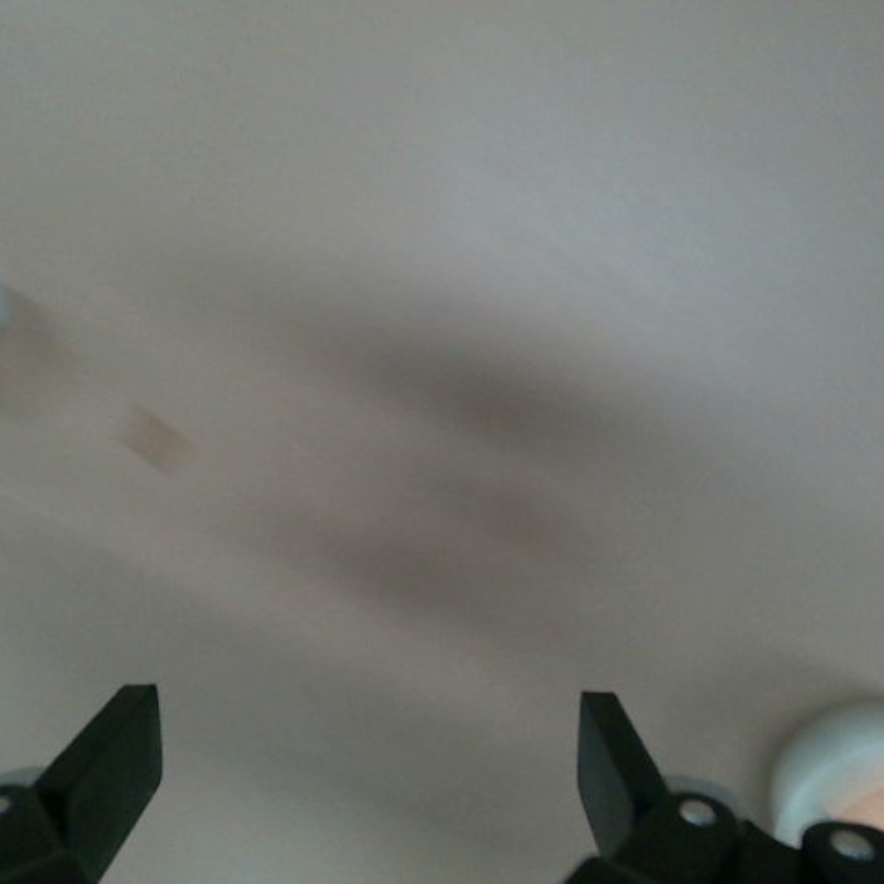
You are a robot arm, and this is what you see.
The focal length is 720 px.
Q: How should I move — left/right, up/down — so the gripper aims at the bowl at <879, 783>? A rough figure will do.
A: right by 19 centimetres; down by 9 centimetres
Q: What is the forward (approach-axis) distance from the jaw tips to the bowl at <879, 783>? A rough figure will do.
A: about 11 centimetres
